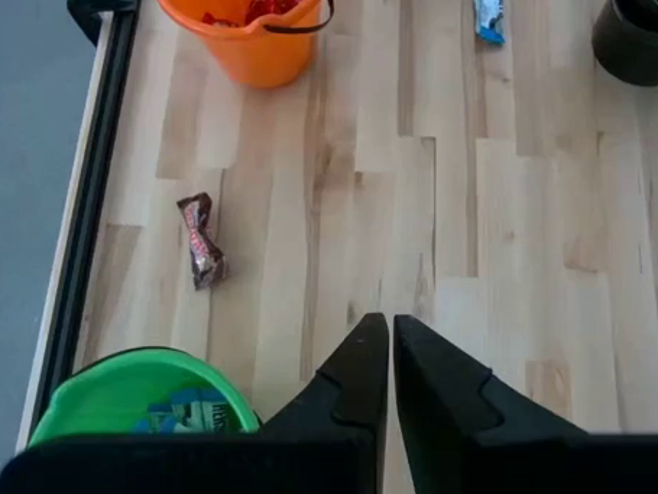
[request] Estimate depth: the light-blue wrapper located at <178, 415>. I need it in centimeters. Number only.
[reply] 42.0
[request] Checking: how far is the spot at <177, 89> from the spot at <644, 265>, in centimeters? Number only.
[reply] 54.0
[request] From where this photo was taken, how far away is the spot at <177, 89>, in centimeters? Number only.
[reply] 54.5
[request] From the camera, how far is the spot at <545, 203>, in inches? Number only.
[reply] 19.0
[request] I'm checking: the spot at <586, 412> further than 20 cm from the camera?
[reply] yes
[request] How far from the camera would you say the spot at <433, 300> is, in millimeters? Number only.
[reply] 466
